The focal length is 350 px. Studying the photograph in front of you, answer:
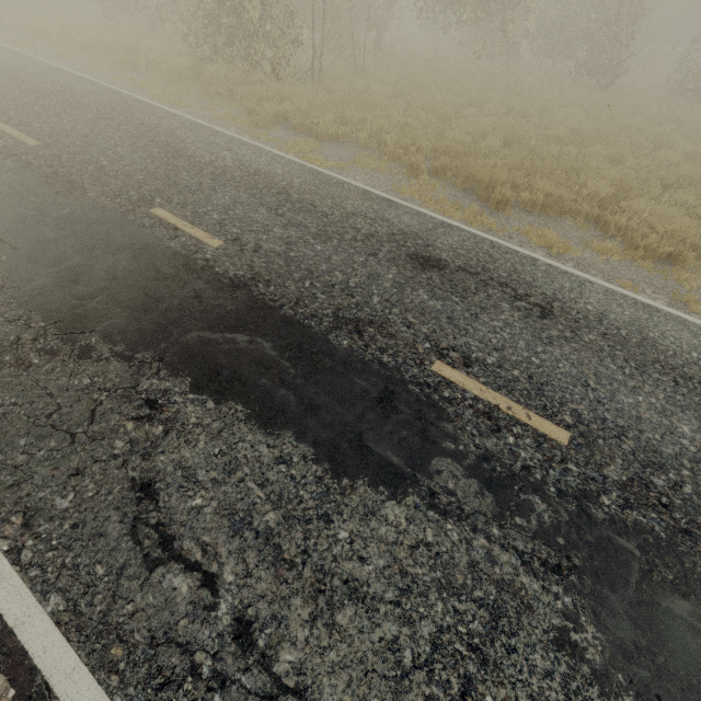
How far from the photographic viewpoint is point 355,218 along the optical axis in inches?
243

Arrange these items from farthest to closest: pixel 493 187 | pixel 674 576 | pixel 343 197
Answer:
pixel 493 187 → pixel 343 197 → pixel 674 576

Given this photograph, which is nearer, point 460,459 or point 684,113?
point 460,459

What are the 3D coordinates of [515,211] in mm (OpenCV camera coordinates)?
(3593, -3020, 7641)

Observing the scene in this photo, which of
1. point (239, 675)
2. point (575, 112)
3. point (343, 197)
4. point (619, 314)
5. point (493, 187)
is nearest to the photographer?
point (239, 675)

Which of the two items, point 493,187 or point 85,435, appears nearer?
point 85,435

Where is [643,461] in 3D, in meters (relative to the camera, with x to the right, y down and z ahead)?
(2.85, 1.08, 3.40)

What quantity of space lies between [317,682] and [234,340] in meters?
2.99

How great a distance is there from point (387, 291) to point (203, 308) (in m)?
2.36

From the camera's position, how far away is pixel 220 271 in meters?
4.70

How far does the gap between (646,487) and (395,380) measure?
2481mm

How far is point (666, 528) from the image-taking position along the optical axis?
2986 millimetres

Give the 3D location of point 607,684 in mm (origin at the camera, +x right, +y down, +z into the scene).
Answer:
(1672, 2171, 2281)

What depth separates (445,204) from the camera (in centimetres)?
730

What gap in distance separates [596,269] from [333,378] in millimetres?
5606

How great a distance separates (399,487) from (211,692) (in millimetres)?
1770

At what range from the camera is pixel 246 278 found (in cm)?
464

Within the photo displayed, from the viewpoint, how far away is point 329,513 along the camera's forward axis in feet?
9.24

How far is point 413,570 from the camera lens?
261 cm

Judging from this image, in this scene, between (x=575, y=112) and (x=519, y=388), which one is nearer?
(x=519, y=388)

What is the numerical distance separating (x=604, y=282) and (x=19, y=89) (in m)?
13.9

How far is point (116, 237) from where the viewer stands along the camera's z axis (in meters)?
4.97

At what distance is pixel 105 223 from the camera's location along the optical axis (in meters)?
5.16
